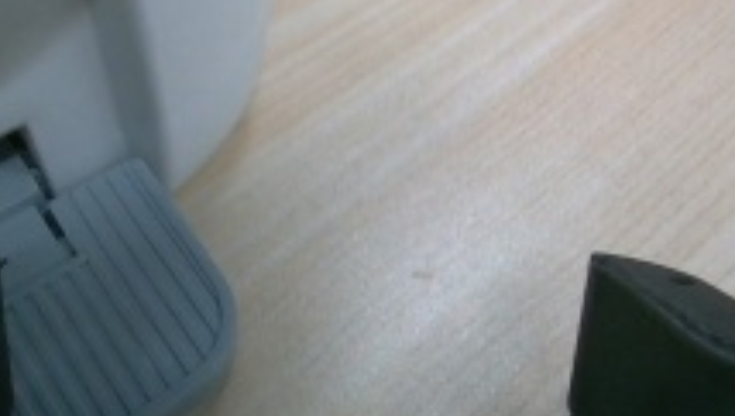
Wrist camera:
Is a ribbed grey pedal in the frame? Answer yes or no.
Yes.
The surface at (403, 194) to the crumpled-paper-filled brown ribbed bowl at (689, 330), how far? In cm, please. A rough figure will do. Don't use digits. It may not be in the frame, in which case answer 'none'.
none
